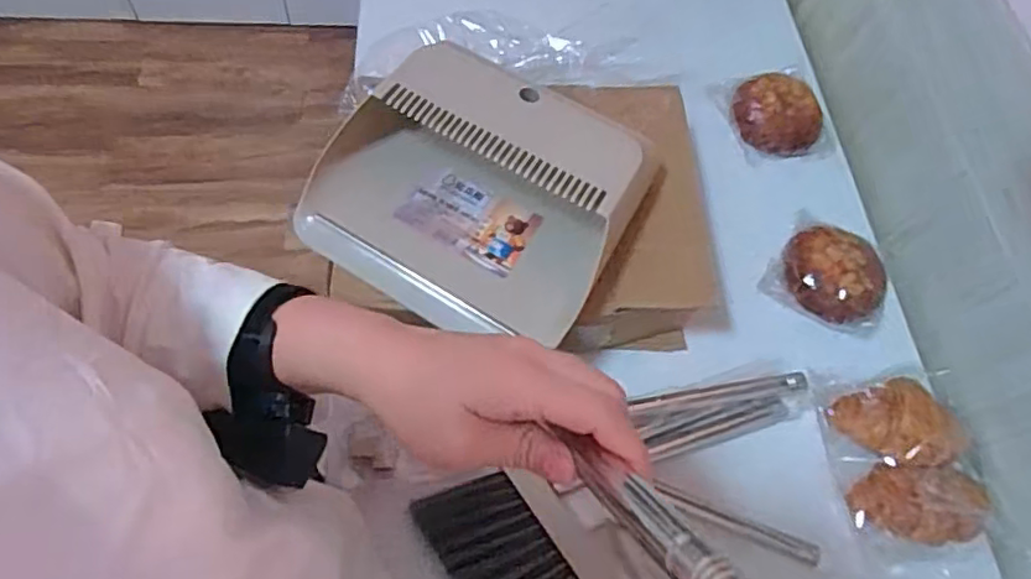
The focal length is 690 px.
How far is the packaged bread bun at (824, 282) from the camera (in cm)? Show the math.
Opposite edges: (781, 250), (885, 304)
True size ≈ 12.2 cm
Size in pixels = √((885 - 781)² + (304 - 250)²) = 117 px
Distance from the camera = focal length · true size / size in pixels = 690 · 12.2 / 117 = 71.9 cm
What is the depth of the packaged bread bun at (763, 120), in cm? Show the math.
Opposite edges: (714, 108), (825, 108)
True size ≈ 13.4 cm
Size in pixels = 825 - 714 = 111 px
Distance from the camera = focal length · true size / size in pixels = 690 · 13.4 / 111 = 83.3 cm
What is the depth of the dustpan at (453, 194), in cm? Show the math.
Opposite edges: (343, 122), (606, 267)
True size ≈ 27.4 cm
Size in pixels = √((606 - 343)² + (267 - 122)²) = 300 px
Distance from the camera = focal length · true size / size in pixels = 690 · 27.4 / 300 = 63.0 cm
